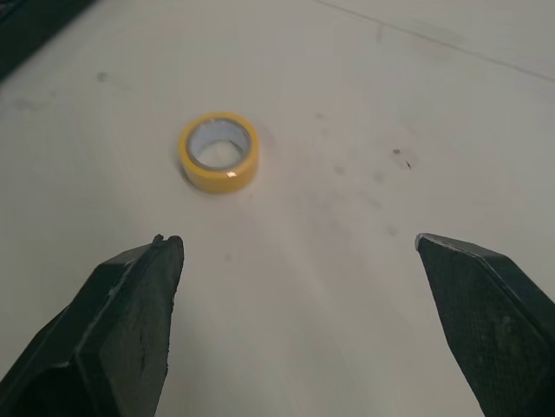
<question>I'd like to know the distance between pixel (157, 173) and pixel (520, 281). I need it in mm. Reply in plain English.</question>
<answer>In the real scene, pixel (157, 173) and pixel (520, 281) are separated by 184mm, point to point.</answer>
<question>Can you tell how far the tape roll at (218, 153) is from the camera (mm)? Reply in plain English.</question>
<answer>The tape roll at (218, 153) lies at roughly 211mm from the camera.</answer>
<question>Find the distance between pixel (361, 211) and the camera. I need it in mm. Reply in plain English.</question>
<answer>Relative to the camera, pixel (361, 211) sits at a depth of 200mm.</answer>
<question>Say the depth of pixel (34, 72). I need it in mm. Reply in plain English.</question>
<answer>The distance from the camera to pixel (34, 72) is 232mm.</answer>
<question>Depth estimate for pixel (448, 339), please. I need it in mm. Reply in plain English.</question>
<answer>The range from the camera to pixel (448, 339) is 84mm.</answer>
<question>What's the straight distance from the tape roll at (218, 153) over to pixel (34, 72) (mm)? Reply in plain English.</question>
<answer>The actual distance between the tape roll at (218, 153) and pixel (34, 72) is close to 145mm.</answer>
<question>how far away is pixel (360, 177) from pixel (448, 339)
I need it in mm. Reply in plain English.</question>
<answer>The distance of pixel (448, 339) from pixel (360, 177) is about 137mm.</answer>
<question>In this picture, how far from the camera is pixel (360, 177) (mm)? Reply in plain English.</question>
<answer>From the viewpoint of this photo, pixel (360, 177) is 211mm away.</answer>
